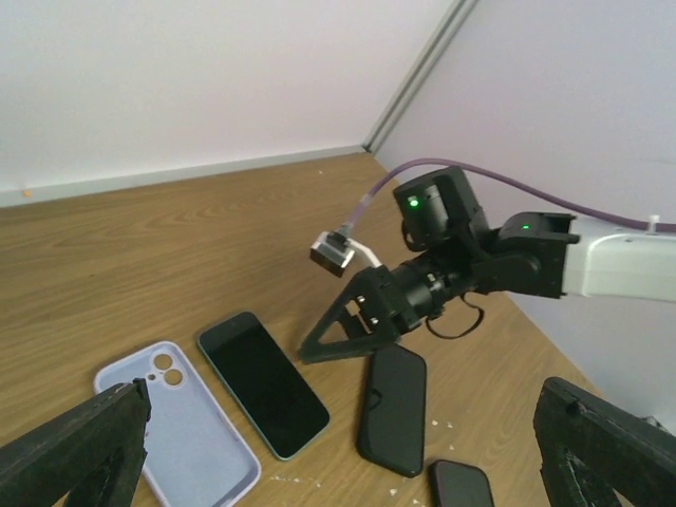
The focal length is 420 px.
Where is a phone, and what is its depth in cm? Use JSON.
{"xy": [268, 388], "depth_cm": 40.3}
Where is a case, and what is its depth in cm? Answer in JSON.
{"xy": [201, 464], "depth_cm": 33.5}
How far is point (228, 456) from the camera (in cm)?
34.8
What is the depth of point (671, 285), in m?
0.313
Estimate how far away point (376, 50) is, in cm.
66.4
